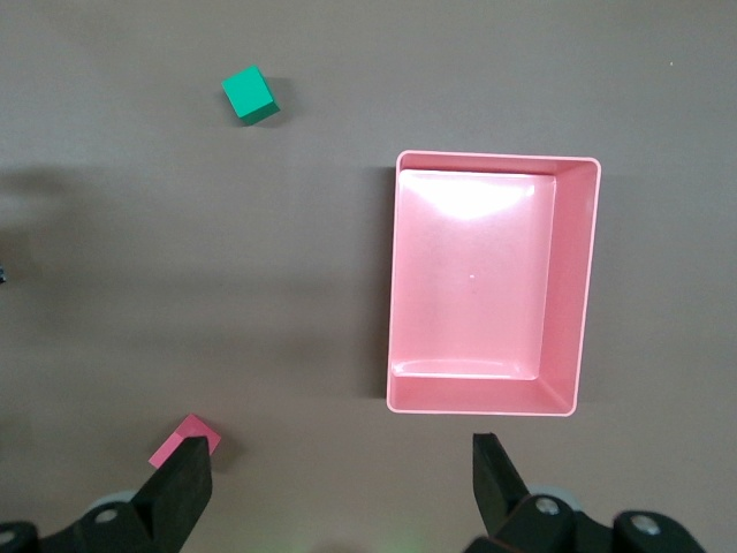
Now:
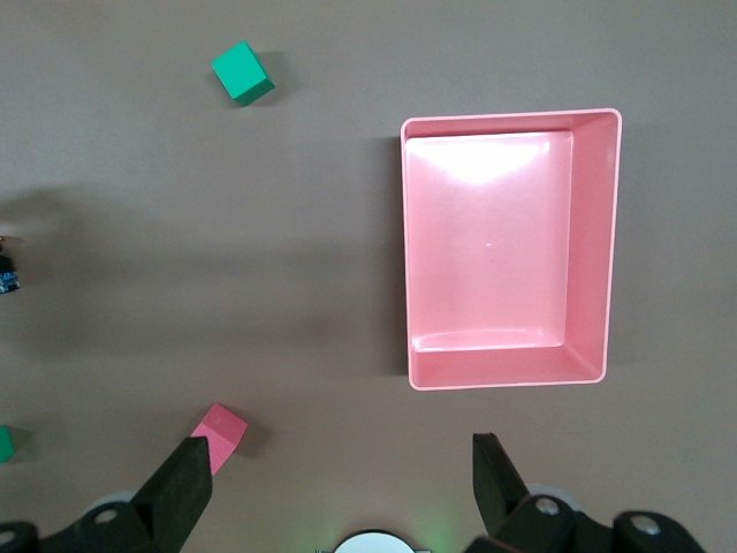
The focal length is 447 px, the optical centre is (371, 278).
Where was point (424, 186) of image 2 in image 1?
[414, 215]
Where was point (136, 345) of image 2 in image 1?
[116, 349]
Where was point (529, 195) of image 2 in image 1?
[512, 232]
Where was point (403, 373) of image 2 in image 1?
[380, 396]
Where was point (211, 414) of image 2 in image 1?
[185, 424]
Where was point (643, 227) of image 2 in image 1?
[617, 271]
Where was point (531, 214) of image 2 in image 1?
[513, 251]
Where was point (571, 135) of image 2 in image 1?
[555, 180]
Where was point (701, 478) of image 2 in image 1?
hidden
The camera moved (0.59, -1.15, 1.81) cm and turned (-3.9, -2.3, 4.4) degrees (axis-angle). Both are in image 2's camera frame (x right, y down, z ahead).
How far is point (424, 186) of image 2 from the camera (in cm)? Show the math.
In image 1: (414, 215)
Lens distortion: small
With the camera's turn undone = (414, 215) rotated by (3.9, 2.3, -4.4) degrees = (427, 179)
Parallax in y = 179 - 186 = -7 px, too small to triangulate
Depth by eye: about 59.3 cm
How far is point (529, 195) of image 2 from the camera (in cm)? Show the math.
In image 1: (512, 232)
Lens distortion: small
With the camera's turn undone = (512, 232) rotated by (3.9, 2.3, -4.4) degrees = (528, 188)
Parallax in y = 188 - 195 = -7 px, too small to triangulate
Depth by eye: about 59.2 cm
